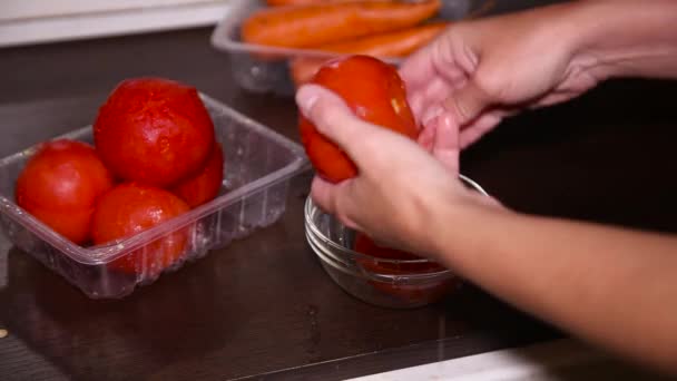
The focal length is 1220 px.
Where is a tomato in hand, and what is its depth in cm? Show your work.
Position in the image: (364, 101)
Edge pixels: (317, 173), (388, 64)
Span in the image = sqrt((388 - 317)^2 + (173 - 64)^2) = 130 px
Actual span ≈ 8.2 cm
Distance = focal length * actual span / span in the image = 1220 * 8.2 / 130 = 77.0 cm
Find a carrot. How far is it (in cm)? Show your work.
Position in the image: (369, 48)
Edge pixels: (290, 69), (449, 25)
Span in the image = sqrt((449 - 290)^2 + (69 - 25)^2) = 165 px
Actual span ≈ 14.5 cm
Distance = focal length * actual span / span in the image = 1220 * 14.5 / 165 = 107.2 cm
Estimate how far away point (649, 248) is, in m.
0.611
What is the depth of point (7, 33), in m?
1.169
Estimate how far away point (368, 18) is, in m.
1.087
